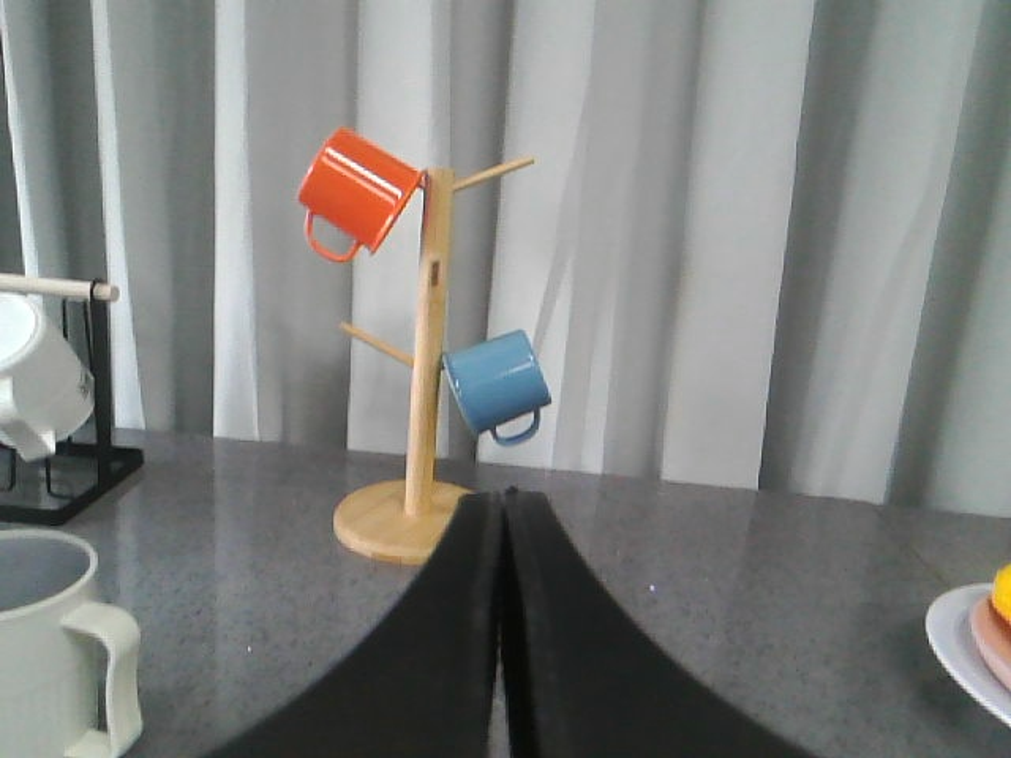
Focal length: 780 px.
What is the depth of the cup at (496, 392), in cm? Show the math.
Actual size ≈ 6.7 cm
Endpoints: (459, 407), (540, 375)
Size in pixels = √((540 - 459)² + (407 - 375)²) = 87 px
Distance from the camera = focal length × actual size / size in pixels = 780 × 6.7 / 87 = 60.1 cm
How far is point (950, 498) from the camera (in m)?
0.77
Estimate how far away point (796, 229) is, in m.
0.71
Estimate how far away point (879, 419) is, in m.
0.74
